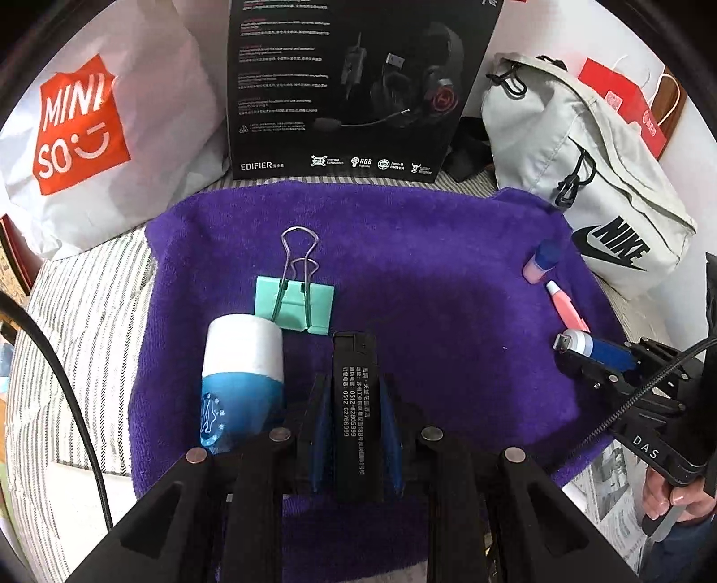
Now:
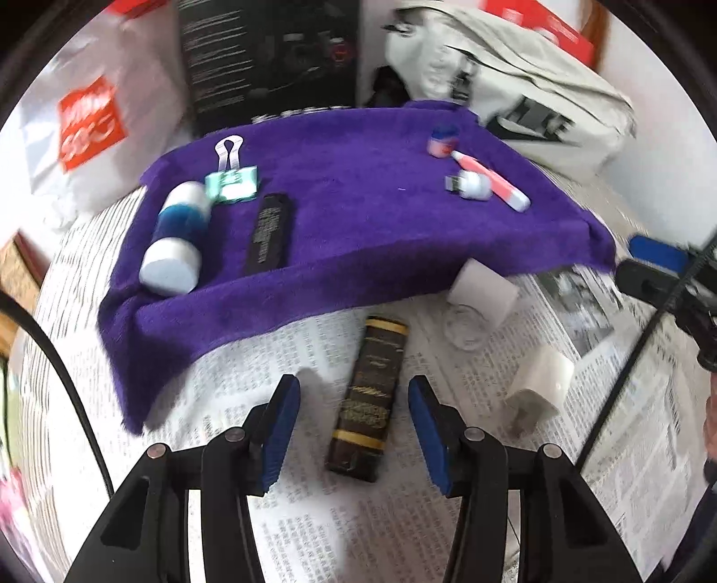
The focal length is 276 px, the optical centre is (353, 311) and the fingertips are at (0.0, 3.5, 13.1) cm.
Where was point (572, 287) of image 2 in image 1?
[611, 453]
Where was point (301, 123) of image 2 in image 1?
[386, 202]
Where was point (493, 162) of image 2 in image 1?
[577, 296]
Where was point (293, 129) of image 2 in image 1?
[376, 208]
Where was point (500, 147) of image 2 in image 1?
[588, 278]
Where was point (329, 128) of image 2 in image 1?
[420, 215]
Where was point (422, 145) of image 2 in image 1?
[516, 260]
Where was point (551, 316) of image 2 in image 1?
[591, 490]
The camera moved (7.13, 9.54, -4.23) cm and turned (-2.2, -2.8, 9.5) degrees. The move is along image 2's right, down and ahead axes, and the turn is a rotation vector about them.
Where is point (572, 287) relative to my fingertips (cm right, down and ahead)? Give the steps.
Match in image 1: (611, 453)
Lens distortion: too large to triangulate
Depth by eye: about 16.3 cm
Right of the camera: about 16.9 cm
Down from the camera: about -1.8 cm
From the fingertips = (right, down, depth) - fingertips = (16.9, -1.8, 16.3) - (0.0, 3.5, 13.1) = (16.9, -5.3, 3.2) cm
Between the fingers? no
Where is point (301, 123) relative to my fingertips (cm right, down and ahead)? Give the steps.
Match in image 1: (386, 202)
Lens distortion: too large to triangulate
Depth by eye: about 22.1 cm
Right of the camera: about -5.1 cm
Down from the camera: about -18.4 cm
From the fingertips = (right, down, depth) - fingertips = (-5.1, -18.4, 22.1) - (0.0, 3.5, 13.1) = (-5.1, -21.9, 9.0) cm
Between the fingers? no
